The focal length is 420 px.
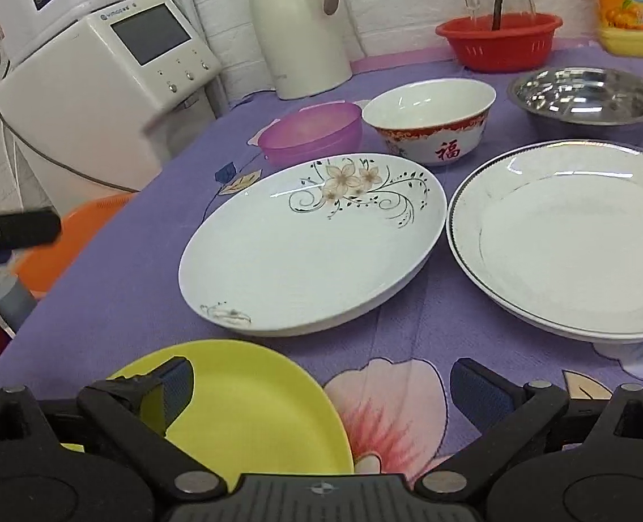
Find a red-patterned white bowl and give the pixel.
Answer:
(431, 117)

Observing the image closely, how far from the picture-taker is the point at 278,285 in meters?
0.27

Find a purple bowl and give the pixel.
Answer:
(311, 131)

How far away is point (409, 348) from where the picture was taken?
0.21 meters

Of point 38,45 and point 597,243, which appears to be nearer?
point 597,243

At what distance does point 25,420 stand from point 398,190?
0.877 ft

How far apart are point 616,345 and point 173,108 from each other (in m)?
0.70

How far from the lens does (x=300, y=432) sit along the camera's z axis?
0.594ft

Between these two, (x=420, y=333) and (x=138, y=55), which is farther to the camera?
(x=138, y=55)

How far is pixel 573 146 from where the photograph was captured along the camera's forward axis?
0.25 m

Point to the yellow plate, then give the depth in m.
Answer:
[244, 414], 0.195 m

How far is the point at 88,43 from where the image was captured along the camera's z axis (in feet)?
1.76

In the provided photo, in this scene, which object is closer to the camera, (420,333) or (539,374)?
(539,374)

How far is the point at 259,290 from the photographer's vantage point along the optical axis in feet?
0.89

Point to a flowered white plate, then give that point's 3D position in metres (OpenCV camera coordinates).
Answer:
(317, 239), at (-0.003, -0.015, 0.298)

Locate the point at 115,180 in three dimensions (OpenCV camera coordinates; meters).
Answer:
(-0.395, -0.154, 0.732)

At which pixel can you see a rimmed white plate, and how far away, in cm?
(595,239), 21.2 cm

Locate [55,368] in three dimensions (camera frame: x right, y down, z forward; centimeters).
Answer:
(-21.0, 8.6, 27.8)

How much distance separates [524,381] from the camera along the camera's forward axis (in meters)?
0.17

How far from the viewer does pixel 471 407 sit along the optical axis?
0.11 metres

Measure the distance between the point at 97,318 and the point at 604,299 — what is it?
35.6cm

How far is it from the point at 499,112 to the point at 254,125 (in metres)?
0.34

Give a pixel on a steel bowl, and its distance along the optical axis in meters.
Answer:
(590, 94), 0.302 meters
